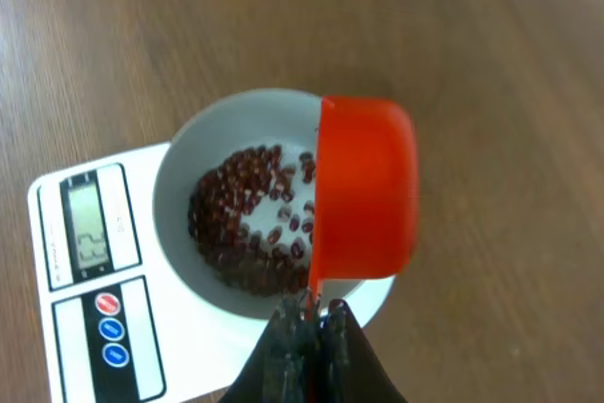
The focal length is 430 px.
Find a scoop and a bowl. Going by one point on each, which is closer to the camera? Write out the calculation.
Scoop: at (367, 170), depth ≈ 9.7 cm
Bowl: at (263, 116), depth ≈ 24.8 cm
Depths: 9.7 < 24.8
Answer: scoop
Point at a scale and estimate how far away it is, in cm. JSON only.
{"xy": [144, 344], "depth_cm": 24.4}
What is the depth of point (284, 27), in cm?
35.4
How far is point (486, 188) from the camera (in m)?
0.329
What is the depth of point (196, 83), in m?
0.326
